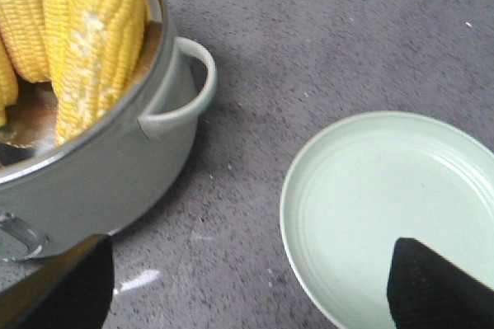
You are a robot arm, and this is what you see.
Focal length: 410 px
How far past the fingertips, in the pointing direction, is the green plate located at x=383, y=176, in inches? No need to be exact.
Approximately 9 in.
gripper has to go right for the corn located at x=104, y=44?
no
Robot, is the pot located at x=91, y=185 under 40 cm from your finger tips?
yes
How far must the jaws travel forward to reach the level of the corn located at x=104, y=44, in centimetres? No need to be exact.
17 cm in the pointing direction.
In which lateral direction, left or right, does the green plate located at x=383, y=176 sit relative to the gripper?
I'm going with right.
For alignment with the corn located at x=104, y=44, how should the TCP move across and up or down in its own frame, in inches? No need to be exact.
To line the gripper up with the corn located at x=104, y=44 in its own frame, it should move 4 in to the left and 2 in up.
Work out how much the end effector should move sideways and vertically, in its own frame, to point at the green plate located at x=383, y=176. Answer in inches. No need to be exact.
You'd move 4 in to the right and 3 in down.
